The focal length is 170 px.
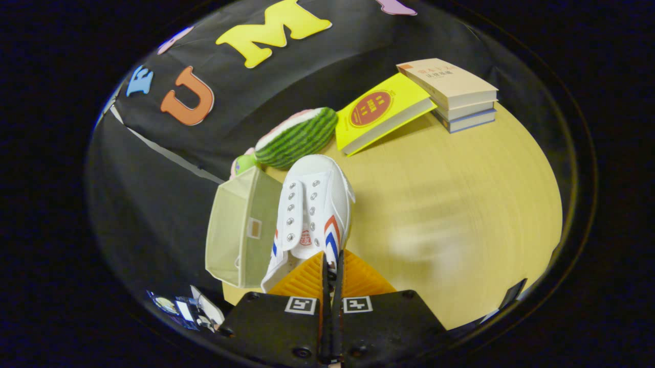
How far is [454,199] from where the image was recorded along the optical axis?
25.2cm

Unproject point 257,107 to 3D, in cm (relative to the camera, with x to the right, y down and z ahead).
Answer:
(-31.2, -37.8, 56.3)

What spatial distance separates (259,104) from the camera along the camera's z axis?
1.807 feet

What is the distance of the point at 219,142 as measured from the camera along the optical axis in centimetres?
68.9

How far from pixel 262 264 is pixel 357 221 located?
0.708 feet

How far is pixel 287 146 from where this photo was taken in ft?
1.383

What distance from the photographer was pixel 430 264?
0.220 meters

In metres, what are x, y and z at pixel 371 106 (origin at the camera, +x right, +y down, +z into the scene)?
(0.102, -0.233, 0.368)

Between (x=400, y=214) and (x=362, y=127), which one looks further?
(x=362, y=127)

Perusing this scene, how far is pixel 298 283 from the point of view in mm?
85

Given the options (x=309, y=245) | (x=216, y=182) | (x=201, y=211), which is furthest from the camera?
(x=216, y=182)

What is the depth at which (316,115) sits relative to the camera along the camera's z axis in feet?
1.362

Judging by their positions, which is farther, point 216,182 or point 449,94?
point 216,182

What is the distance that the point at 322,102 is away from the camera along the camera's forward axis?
1.924 feet

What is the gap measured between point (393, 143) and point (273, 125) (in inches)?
21.02

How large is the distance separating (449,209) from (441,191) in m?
0.046

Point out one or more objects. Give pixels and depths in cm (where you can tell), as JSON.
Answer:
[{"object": "white canvas shoe", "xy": [312, 209]}, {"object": "beige fabric storage box", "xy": [240, 229]}, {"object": "yellow book", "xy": [381, 112], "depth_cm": 33.6}, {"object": "wooden table", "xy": [450, 205], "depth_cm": 25.2}, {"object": "watermelon-slice plush toy", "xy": [299, 135], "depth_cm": 41.0}]

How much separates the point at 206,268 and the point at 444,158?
0.648 metres
